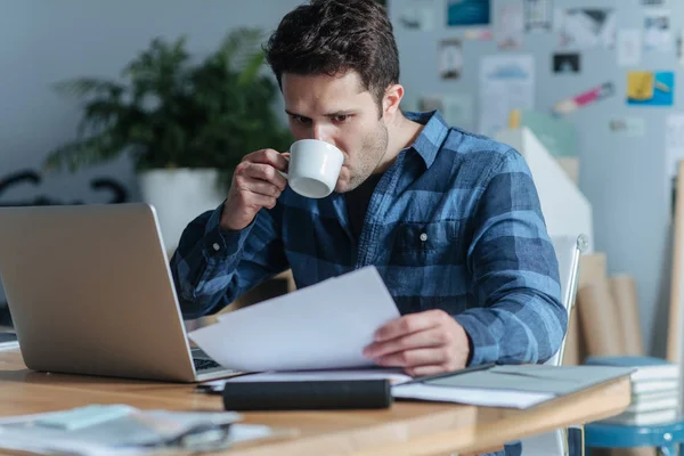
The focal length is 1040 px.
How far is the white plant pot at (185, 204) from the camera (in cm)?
312.7
